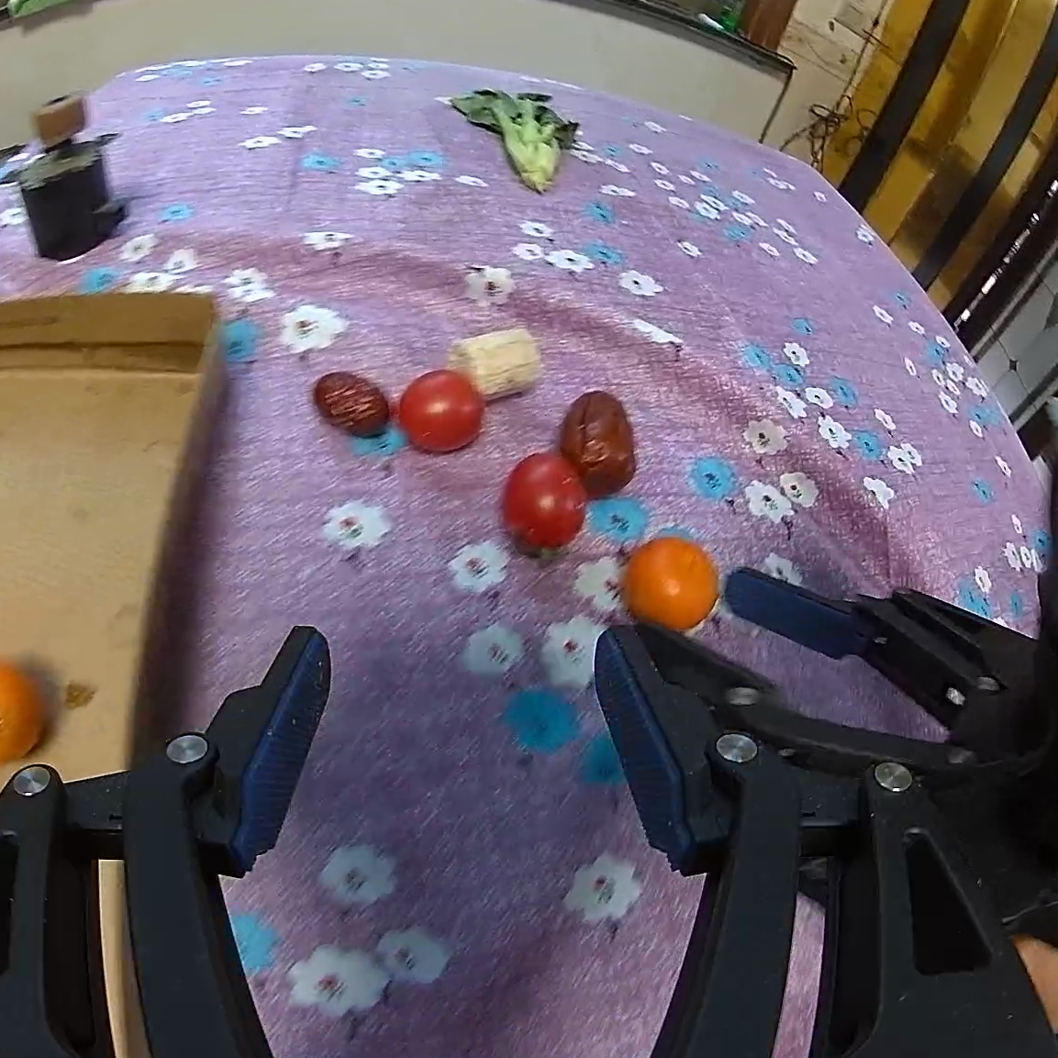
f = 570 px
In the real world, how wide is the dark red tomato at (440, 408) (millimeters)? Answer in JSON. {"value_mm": 31}
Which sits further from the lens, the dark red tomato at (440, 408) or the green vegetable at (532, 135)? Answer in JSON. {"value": "green vegetable"}
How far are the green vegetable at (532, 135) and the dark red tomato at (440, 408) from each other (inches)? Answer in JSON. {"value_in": 11.5}
